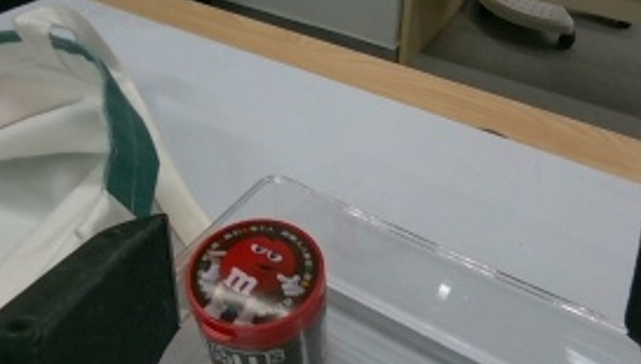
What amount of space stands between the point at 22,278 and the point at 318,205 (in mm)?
190

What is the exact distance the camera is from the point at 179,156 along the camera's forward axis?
42.1 centimetres

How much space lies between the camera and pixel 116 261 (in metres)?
0.076

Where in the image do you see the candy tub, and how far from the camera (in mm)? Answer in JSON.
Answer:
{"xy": [257, 311], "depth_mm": 221}

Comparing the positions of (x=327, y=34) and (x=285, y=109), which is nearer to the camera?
(x=285, y=109)

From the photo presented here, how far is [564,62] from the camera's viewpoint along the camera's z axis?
1.680 m

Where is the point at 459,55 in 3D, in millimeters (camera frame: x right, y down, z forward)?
(470, -427, 1707)

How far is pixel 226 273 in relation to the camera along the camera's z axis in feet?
0.768

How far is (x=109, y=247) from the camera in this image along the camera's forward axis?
8.0 centimetres

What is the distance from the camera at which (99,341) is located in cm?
7.0

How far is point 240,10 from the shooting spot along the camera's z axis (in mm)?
1791

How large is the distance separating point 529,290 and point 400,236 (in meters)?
0.093

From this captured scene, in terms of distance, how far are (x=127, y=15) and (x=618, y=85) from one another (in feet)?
5.021

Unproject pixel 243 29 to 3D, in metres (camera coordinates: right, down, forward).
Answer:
(-0.090, -0.180, 0.619)

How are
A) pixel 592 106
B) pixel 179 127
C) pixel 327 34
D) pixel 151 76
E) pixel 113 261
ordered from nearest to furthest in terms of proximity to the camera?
pixel 113 261 → pixel 179 127 → pixel 151 76 → pixel 592 106 → pixel 327 34

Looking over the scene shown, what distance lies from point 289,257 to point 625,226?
0.266 m

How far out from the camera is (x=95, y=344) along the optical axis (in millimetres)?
69

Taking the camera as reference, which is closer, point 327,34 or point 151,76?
point 151,76
